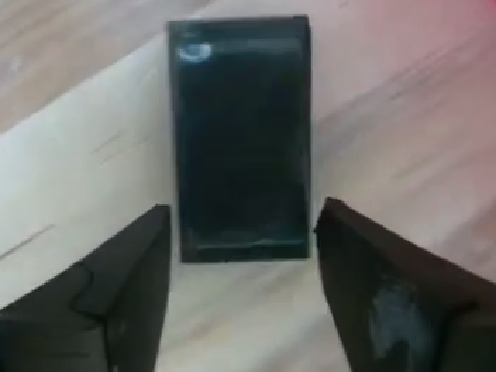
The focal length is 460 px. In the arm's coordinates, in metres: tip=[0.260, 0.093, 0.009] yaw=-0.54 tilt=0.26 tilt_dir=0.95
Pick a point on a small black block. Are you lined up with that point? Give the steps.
Small black block: at (240, 140)
Where the gripper would land: (246, 219)
Offset right in the image: about -0.002 m
Offset up in the image: about 0.020 m
Image right, in the arm's axes = (cos(yaw), sin(yaw)) = (cos(-0.54), sin(-0.54)) = (0.858, -0.514)
Image up, in the arm's axes = (-sin(yaw), cos(yaw)) = (0.514, 0.858)
Move = offset right * image right + offset up * image up = -0.002 * (0.858, -0.514) + 0.020 * (0.514, 0.858) = (0.009, 0.018) m
Target = tip + move = (0.260, 0.093) + (0.009, 0.018) = (0.269, 0.111) m
Length of the move = sqrt(0.009^2 + 0.018^2) = 0.02012 m
Lined up (within 0.02 m)? 0.02012 >= 0.02, so no
